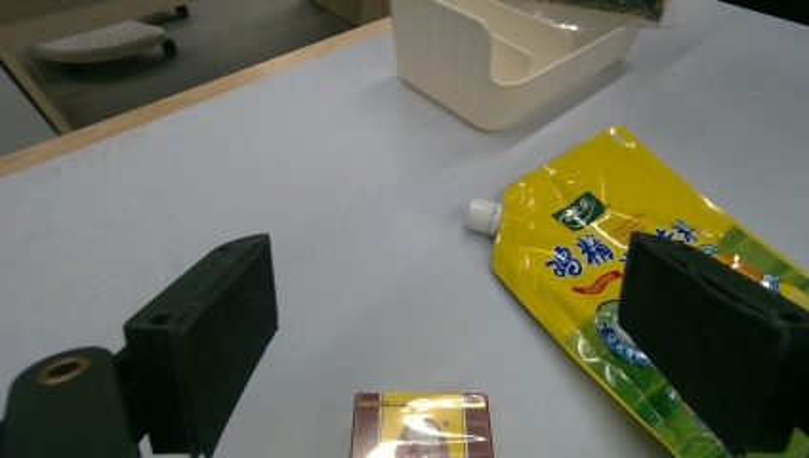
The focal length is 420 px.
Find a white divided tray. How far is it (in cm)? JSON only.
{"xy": [510, 54], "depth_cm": 31.0}
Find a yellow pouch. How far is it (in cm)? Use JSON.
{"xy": [605, 193], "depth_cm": 27.2}
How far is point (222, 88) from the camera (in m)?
0.412
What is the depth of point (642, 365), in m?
0.192
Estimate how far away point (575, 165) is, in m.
0.288
